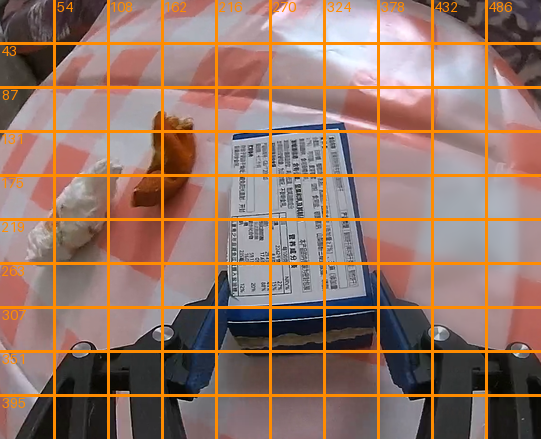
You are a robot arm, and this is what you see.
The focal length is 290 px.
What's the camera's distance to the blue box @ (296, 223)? 118 millimetres or so.
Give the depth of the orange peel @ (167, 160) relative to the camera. I'd say 147 millimetres.
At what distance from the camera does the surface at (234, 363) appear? It's 118 millimetres away.
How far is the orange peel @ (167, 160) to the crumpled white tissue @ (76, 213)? Around 64 millimetres, point to point.
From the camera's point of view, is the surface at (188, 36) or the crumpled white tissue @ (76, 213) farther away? The surface at (188, 36) lies farther out.
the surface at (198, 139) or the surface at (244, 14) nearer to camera Pretty sure it's the surface at (198, 139).
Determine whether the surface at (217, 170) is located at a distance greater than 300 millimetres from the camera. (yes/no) no
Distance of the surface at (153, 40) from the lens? It's 226 millimetres away.
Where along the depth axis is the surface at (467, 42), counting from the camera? I'd say 178 millimetres.
